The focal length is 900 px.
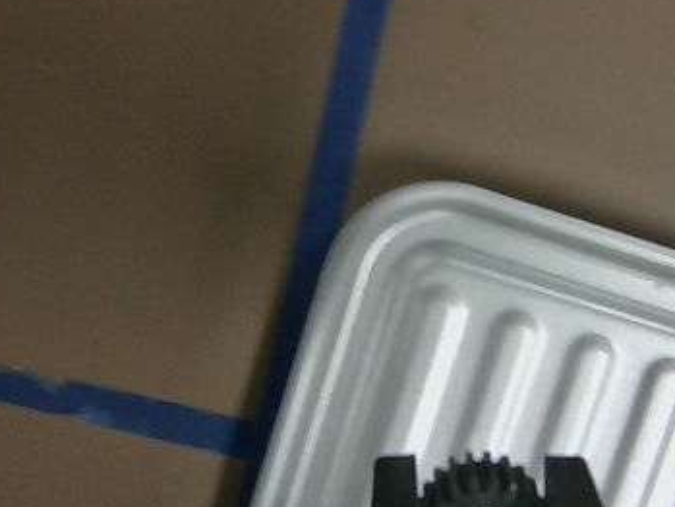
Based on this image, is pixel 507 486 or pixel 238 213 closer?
pixel 507 486

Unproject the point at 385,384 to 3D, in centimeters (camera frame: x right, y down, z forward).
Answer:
(1.2, 3.2, 22.2)

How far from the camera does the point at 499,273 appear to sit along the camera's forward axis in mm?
216

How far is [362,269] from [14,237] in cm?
8.2

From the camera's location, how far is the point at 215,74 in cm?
21.1

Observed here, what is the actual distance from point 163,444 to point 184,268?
1.74 inches

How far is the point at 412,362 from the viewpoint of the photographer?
0.725 ft

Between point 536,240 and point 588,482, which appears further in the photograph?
point 536,240

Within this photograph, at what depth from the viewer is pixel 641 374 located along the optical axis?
0.721 ft

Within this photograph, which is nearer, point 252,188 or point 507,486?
point 507,486

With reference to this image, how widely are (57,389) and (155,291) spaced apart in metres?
0.03

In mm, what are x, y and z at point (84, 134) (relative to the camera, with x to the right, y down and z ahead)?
(-59, -28, 215)

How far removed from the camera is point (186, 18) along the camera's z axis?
0.685 ft

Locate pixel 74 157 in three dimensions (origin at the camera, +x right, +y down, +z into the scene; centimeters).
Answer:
(-6.1, -2.3, 21.6)

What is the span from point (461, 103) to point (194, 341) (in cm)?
8.6

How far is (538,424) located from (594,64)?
0.09 metres

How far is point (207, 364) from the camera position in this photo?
22.4 cm

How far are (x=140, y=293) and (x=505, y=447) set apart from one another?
97 mm

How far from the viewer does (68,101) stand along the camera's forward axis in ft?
0.70

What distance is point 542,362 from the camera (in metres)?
0.22

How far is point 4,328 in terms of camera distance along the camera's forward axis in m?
0.22
